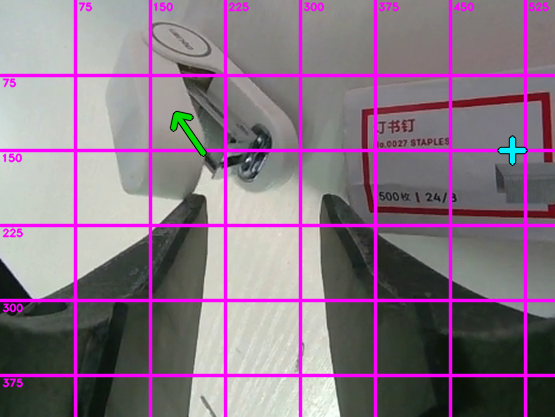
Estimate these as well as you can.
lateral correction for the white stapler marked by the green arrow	Left
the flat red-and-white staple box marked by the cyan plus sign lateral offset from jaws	Right by 5 cm
